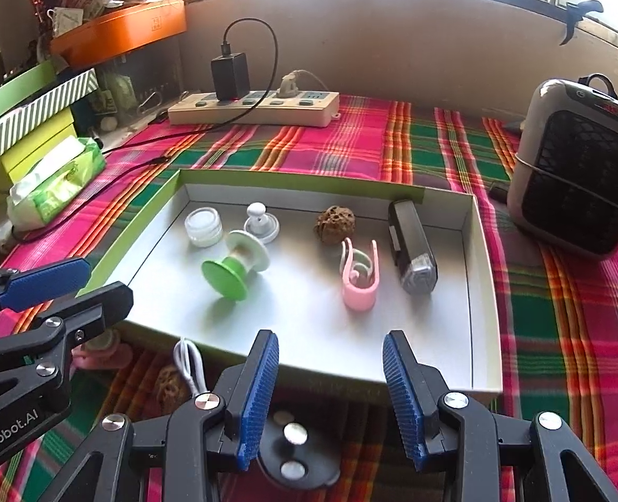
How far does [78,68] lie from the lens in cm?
39.8

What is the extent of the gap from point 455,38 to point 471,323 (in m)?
0.436

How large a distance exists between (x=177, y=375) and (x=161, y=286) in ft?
0.309

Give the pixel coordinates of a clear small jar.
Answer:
[203,227]

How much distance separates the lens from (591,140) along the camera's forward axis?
0.147m

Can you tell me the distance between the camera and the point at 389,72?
1.480 ft

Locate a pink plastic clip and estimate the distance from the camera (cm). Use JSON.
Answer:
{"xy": [354, 278], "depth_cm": 18.7}

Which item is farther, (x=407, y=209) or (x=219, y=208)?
(x=219, y=208)

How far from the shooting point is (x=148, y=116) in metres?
0.497

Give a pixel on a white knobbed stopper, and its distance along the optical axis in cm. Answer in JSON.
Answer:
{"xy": [260, 222], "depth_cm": 22.2}

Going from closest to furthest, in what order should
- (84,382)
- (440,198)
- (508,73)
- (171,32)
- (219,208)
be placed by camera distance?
(84,382) < (440,198) < (219,208) < (508,73) < (171,32)

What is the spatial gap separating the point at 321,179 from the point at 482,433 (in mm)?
200

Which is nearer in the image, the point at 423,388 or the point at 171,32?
the point at 423,388

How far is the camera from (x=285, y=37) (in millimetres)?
469

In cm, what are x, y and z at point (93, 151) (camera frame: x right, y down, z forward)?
(-27.0, -12.5, 32.7)

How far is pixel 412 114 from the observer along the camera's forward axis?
41.2 centimetres

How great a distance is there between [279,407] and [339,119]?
36.2 cm

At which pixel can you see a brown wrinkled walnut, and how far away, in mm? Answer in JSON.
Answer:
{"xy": [335, 222], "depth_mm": 212}

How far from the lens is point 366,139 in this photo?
1.162 ft

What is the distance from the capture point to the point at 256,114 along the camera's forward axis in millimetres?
395

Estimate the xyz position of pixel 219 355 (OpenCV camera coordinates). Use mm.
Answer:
(-43, 49, 143)
